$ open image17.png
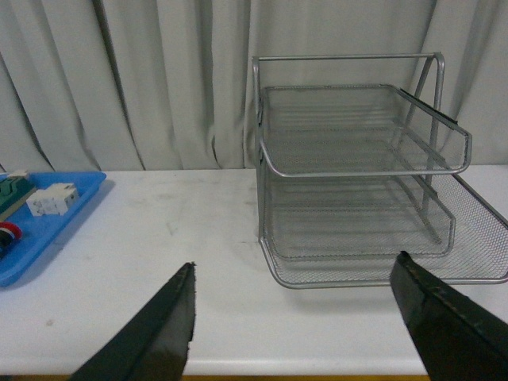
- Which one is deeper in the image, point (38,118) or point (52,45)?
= point (38,118)
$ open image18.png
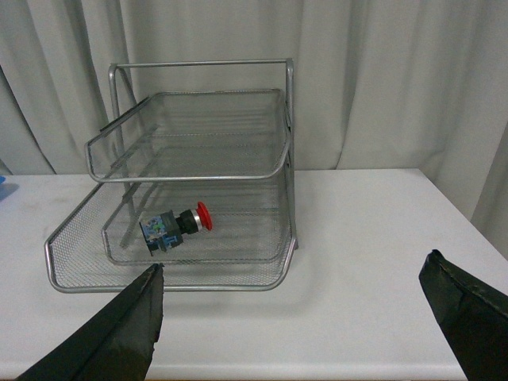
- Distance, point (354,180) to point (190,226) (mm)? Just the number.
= 431
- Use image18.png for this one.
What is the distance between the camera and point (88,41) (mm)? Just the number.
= 590
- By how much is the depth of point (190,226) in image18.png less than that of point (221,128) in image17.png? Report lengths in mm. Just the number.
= 292
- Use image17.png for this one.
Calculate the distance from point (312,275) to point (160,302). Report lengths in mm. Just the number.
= 244
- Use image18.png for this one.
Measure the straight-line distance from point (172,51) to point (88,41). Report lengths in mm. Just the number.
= 162
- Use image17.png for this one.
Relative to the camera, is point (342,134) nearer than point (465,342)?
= no
